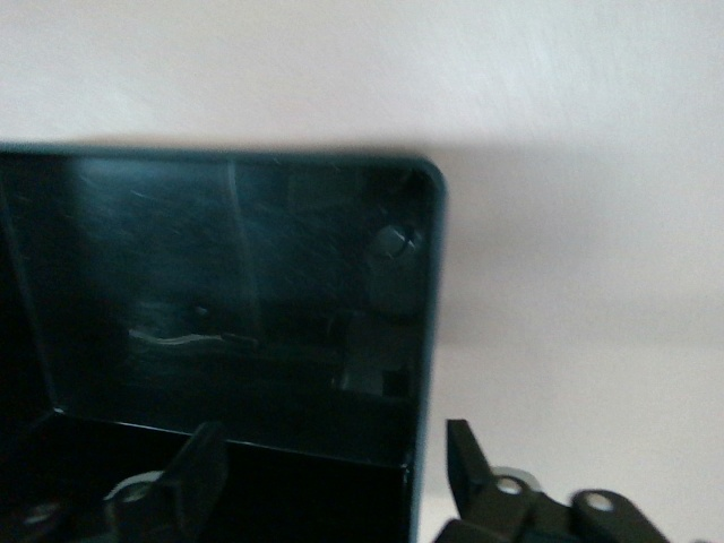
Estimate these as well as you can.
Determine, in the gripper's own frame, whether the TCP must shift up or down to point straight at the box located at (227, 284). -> Up
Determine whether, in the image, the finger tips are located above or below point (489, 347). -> Below
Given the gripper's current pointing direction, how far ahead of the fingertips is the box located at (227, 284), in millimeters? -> About 113 millimeters
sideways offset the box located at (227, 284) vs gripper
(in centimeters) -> 7.3 centimeters left
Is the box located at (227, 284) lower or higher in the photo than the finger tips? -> Higher
